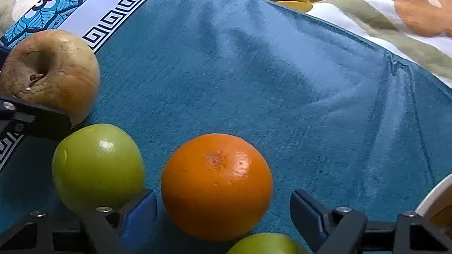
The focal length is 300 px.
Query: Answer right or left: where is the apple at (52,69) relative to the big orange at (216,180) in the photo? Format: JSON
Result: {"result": "left"}
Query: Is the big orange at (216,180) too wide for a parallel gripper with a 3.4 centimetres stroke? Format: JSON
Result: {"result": true}
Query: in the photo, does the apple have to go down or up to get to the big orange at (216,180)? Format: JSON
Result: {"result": "down"}
